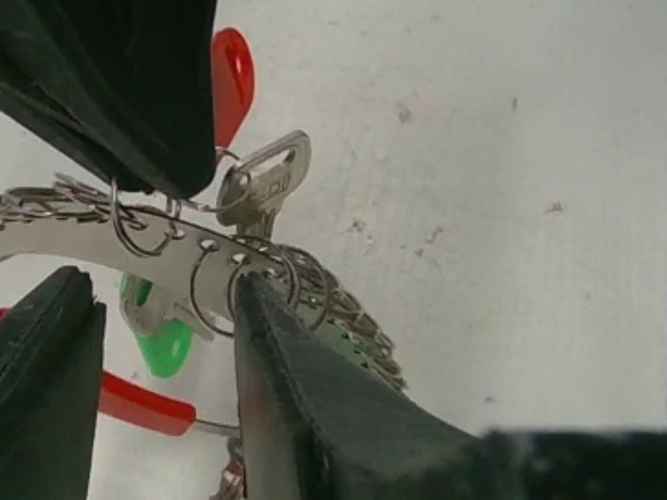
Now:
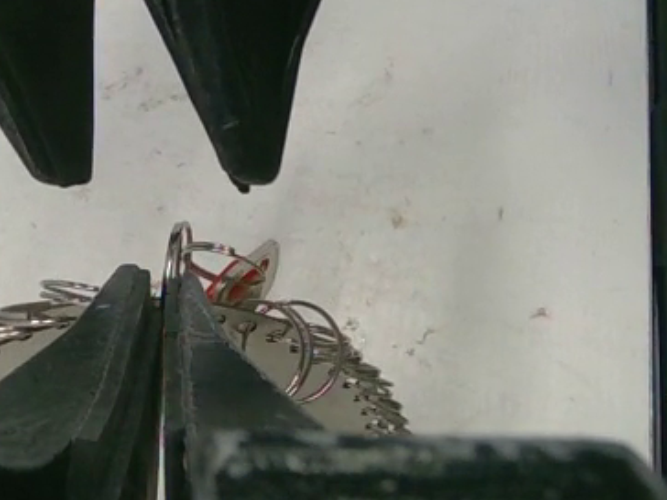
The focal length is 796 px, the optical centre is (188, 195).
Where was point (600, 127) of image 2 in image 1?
[622, 6]
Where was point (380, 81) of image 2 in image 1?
out of view
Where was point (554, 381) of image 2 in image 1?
[569, 278]
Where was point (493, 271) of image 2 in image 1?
[506, 165]
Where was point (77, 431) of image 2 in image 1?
on the gripper
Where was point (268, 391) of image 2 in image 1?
on the gripper
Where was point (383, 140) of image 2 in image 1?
[389, 28]
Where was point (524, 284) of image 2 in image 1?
[539, 178]
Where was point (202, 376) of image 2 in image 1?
on the gripper
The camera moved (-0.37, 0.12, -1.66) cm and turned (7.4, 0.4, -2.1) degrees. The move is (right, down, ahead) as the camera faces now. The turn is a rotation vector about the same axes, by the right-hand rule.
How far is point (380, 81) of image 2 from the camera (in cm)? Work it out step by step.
Match in image 1: out of view, so can't triangulate
Depth by eye ≈ 40.4 cm
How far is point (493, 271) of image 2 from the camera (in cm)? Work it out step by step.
Match in image 1: (506, 165)
Lens distortion: small
Without the rotation = (506, 165) rotated by (-7.4, -0.4, 2.1) degrees = (500, 280)
Shift in y = 280 - 271 = 9 px, too small to triangulate
Depth by eye ≈ 31.8 cm
